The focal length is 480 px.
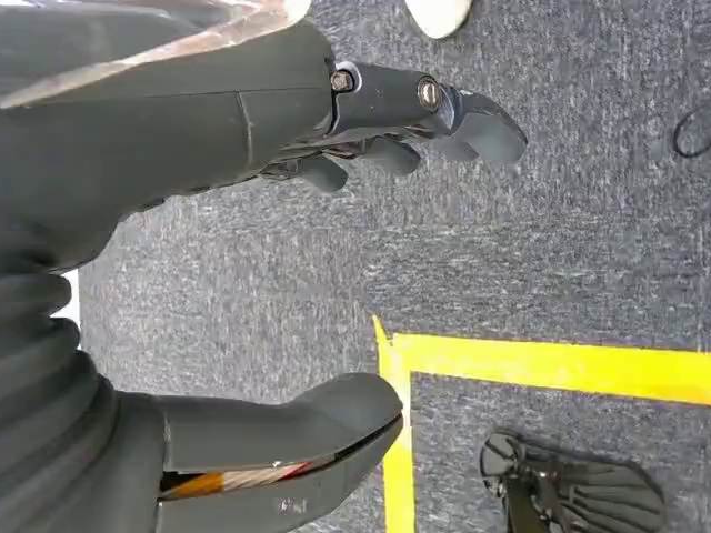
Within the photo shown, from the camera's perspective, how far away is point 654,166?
49.5cm

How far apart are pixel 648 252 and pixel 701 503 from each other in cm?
28.4

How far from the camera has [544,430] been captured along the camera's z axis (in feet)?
1.934

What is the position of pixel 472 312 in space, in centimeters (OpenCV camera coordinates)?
(16.3, 6.4, 64.9)

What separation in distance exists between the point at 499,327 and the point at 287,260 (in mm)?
423

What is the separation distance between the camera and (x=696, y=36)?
0.465m

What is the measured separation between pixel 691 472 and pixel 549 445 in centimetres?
15.8

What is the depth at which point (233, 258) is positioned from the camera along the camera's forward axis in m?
0.992

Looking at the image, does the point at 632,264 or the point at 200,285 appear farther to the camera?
the point at 200,285

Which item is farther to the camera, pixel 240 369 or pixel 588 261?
pixel 240 369

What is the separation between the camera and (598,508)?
536 millimetres

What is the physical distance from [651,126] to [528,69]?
0.167 m

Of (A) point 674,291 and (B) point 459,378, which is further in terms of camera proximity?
(B) point 459,378

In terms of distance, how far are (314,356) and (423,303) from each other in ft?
0.834

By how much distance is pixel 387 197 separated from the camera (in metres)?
0.734

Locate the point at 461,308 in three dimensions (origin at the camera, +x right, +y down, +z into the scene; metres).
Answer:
(0.150, 0.059, 0.659)

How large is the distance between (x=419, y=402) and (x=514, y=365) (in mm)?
169

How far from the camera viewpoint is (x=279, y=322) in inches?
35.86

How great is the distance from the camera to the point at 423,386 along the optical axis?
27.84 inches

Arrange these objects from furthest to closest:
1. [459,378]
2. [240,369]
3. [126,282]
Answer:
1. [126,282]
2. [240,369]
3. [459,378]

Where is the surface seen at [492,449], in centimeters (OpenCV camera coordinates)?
(18.6, 24.7, 62.5)

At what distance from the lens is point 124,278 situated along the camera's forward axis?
4.157 feet

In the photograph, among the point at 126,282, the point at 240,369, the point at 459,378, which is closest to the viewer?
the point at 459,378
